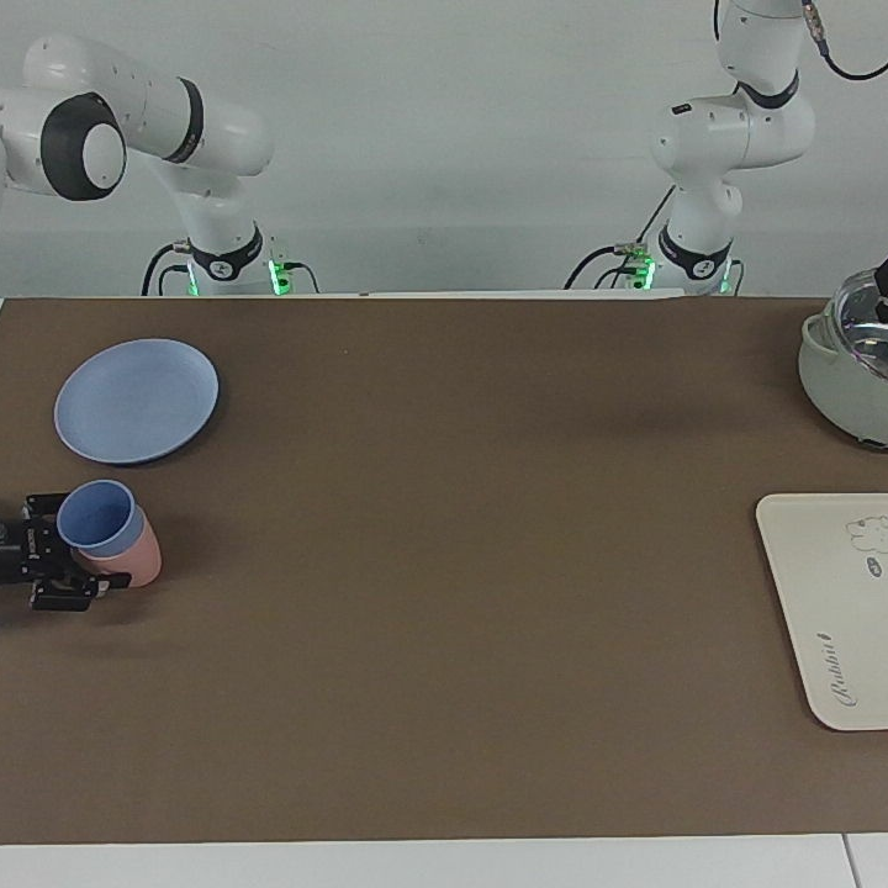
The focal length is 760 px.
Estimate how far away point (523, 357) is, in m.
1.18
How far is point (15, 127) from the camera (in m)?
0.79
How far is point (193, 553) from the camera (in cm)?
97.0
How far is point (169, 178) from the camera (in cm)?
115.7
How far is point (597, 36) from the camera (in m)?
1.52
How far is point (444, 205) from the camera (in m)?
1.85
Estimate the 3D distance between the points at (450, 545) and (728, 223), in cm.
71.6
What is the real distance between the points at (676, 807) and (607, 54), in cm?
140.6
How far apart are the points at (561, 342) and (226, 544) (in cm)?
59.1
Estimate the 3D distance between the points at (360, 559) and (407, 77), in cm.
109.7
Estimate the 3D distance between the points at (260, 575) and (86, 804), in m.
0.30
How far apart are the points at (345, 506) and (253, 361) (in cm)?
30.6
